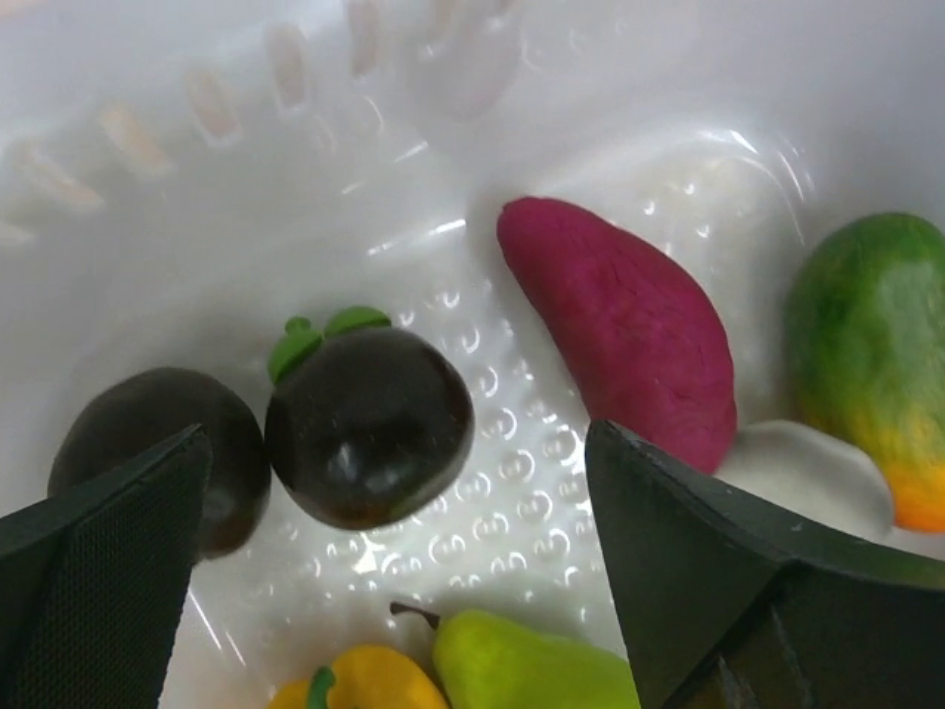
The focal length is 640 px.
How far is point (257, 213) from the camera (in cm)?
21.9
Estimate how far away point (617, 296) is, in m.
0.20
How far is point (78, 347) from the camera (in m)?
0.22
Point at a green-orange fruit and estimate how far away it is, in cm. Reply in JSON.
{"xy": [894, 353], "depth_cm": 20.1}
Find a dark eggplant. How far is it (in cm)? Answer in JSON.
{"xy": [371, 406], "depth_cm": 17.7}
